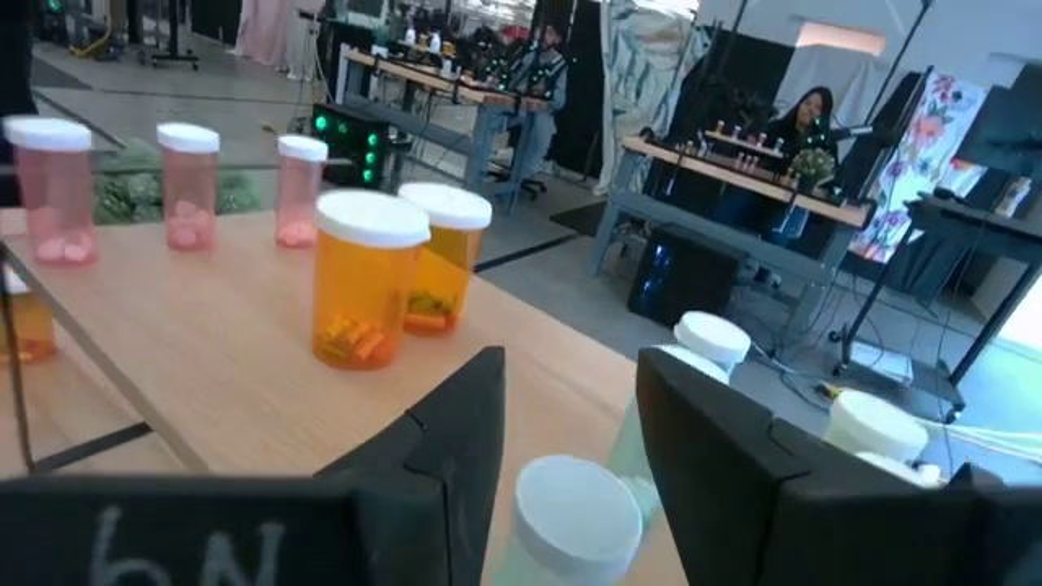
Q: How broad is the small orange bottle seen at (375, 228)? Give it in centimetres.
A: 3.8
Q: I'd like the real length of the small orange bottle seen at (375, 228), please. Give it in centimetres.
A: 7.5
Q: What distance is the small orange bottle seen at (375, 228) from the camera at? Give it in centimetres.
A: 20.2
